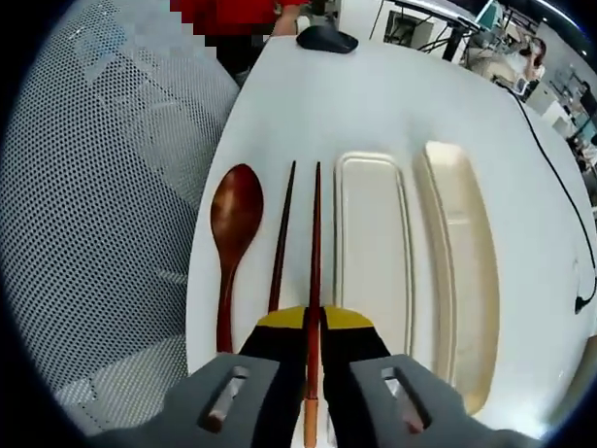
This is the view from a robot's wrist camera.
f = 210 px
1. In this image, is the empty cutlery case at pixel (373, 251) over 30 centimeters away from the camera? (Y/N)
N
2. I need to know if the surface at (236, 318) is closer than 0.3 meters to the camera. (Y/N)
Y
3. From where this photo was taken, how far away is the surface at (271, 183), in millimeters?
Close to 156 millimeters.
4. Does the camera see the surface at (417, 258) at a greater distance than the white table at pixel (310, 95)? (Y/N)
N
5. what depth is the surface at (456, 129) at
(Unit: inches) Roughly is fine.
The depth is 7 inches.
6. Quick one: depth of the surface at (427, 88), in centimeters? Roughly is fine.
Depth: 20 centimeters.
